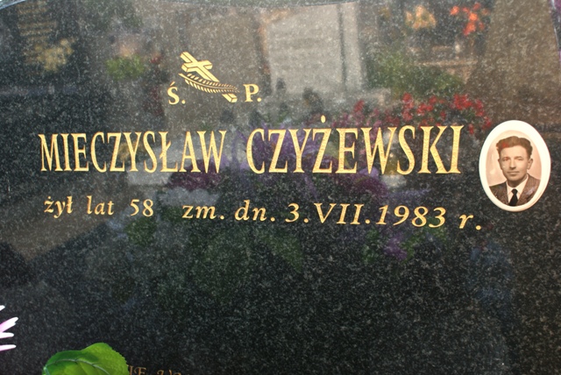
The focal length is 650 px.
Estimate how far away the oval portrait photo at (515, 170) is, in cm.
80.1
